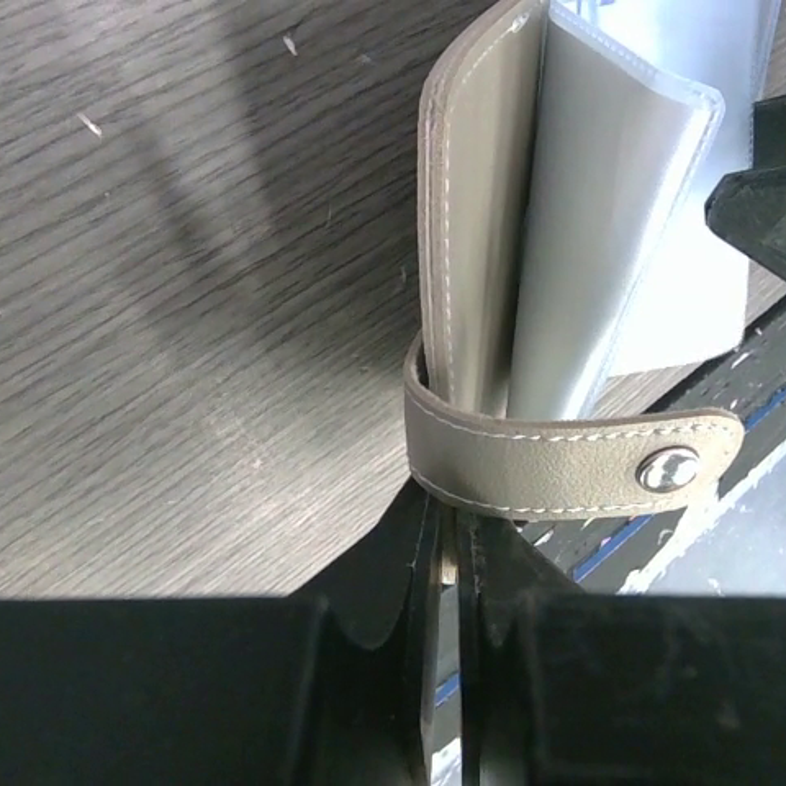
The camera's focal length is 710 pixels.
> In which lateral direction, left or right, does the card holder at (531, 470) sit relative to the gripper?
right
